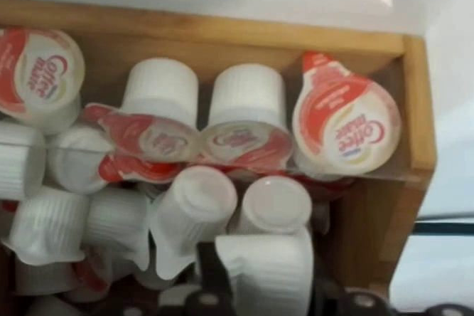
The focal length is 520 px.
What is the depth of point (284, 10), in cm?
17.3
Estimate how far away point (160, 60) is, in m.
0.190
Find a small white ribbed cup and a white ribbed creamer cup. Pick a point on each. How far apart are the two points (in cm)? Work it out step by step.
Small white ribbed cup: at (51, 215), depth ≈ 20.4 cm
White ribbed creamer cup: at (268, 260), depth ≈ 16.0 cm
Gap across the image ≈ 7.7 cm
Depth gap = 20.4 − 16.0 = 4.4 cm
Distance = √(gap across the image² + depth gap²) = √(7.7² + 4.4²) = 8.9 cm
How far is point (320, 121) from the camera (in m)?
0.176
